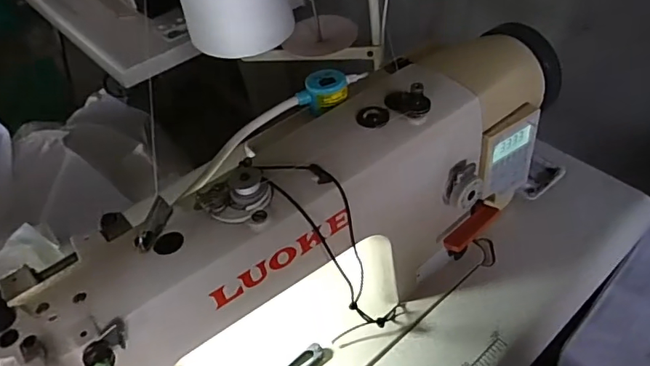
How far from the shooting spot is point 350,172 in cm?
40.9

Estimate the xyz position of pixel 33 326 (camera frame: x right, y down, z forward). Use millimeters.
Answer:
(-184, 92, 342)

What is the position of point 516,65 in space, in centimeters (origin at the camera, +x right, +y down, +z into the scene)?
(21.5, -13.1, 54.0)

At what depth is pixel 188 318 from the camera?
36.8cm

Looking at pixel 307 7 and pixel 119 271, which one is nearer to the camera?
pixel 119 271

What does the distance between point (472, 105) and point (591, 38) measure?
0.598 meters

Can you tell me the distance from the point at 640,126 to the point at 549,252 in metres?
0.441

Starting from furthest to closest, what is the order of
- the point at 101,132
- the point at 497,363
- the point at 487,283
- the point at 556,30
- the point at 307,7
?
the point at 101,132 > the point at 307,7 > the point at 556,30 > the point at 487,283 > the point at 497,363

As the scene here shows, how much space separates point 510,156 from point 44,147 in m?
1.266

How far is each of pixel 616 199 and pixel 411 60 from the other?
1.113ft

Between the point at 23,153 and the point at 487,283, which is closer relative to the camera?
the point at 487,283

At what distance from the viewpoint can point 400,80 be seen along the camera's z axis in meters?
0.489

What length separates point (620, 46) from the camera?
32.89 inches

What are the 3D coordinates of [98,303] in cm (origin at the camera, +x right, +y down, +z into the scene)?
(-14.8, 8.0, 34.8)

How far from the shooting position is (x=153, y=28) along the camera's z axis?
117.7 cm

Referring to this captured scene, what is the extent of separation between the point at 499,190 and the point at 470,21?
605 millimetres

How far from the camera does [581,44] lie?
92.4cm

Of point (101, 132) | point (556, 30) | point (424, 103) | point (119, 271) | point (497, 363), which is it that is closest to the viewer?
point (119, 271)

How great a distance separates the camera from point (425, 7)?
1.118 m

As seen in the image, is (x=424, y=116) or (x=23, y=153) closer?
(x=424, y=116)

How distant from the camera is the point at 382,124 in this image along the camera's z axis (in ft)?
1.471

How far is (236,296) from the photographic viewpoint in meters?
0.386

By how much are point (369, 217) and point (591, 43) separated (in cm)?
71.9
